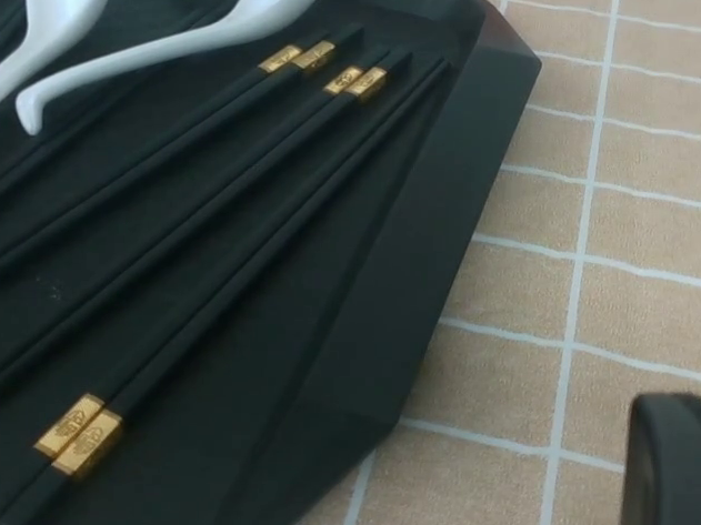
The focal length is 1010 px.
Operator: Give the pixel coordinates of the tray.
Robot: column 368, row 308
